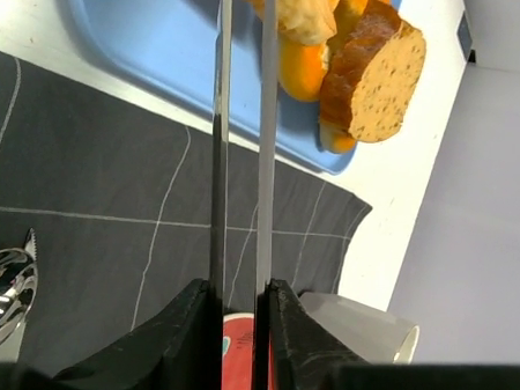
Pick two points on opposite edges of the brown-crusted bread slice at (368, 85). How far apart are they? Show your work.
Physical size ~ 7.9 cm
Opposite edges: (349, 135), (397, 14)
Size in the image = sqrt((397 - 349)**2 + (135 - 14)**2) = 130 px
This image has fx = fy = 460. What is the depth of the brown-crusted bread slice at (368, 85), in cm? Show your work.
Depth = focal length * physical size / size in the image = 460 * 7.9 / 130 = 28.0 cm
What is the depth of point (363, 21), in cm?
28.5
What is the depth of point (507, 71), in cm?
76.3
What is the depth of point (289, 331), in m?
0.10
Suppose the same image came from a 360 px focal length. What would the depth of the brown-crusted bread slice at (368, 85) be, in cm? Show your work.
Depth = focal length * physical size / size in the image = 360 * 7.9 / 130 = 21.9 cm
